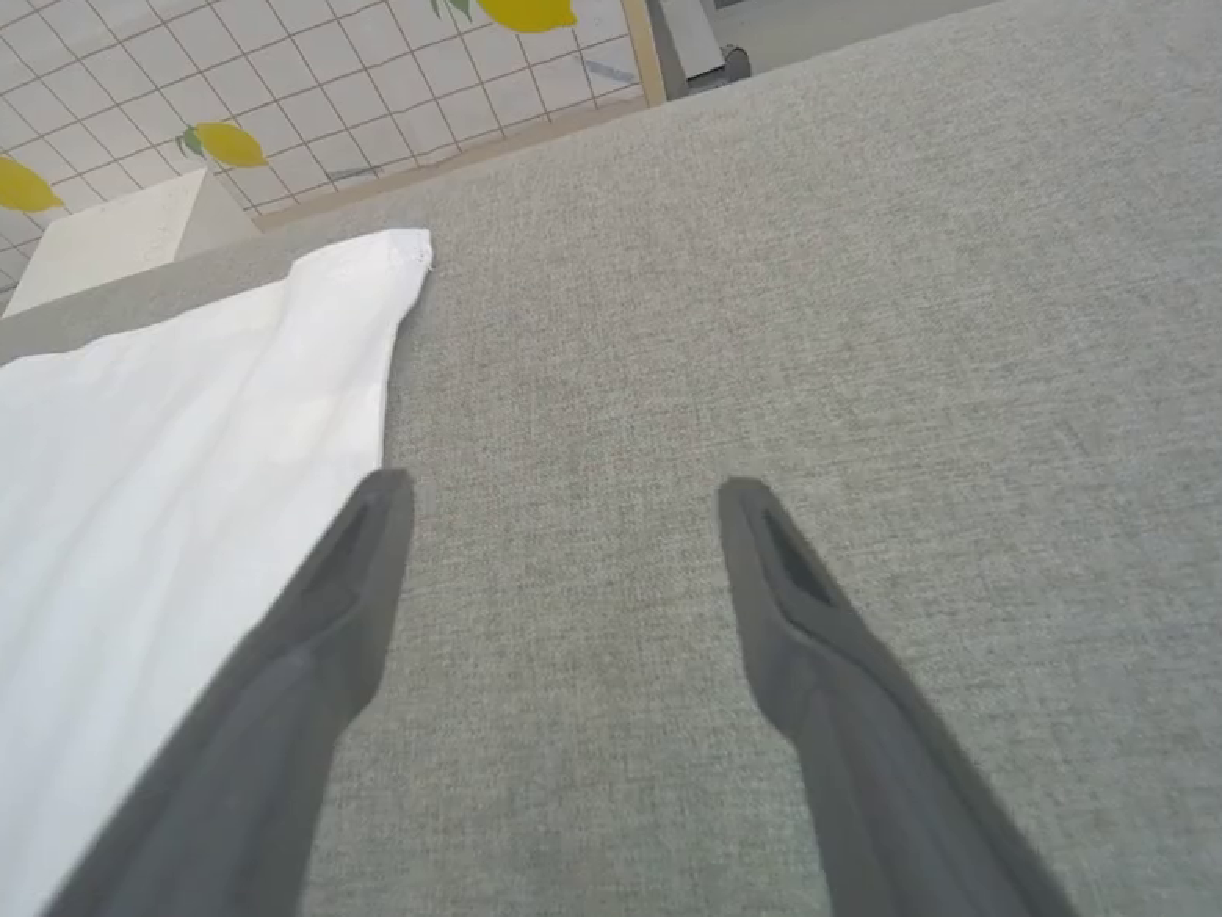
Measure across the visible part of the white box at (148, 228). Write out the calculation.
Physical span ~ 24.5 cm
Edge pixels: (25, 268), (235, 200)
Span in the image = sqrt((235 - 25)**2 + (268 - 200)**2) = 221 px
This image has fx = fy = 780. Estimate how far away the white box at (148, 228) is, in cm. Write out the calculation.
Distance = focal length * physical span / span in the image = 780 * 24.5 / 221 = 86.5 cm
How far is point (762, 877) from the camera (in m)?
0.12
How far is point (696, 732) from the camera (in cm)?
13.7
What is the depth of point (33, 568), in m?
0.22
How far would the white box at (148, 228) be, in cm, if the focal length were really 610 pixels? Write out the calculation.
Distance = focal length * physical span / span in the image = 610 * 24.5 / 221 = 67.6 cm
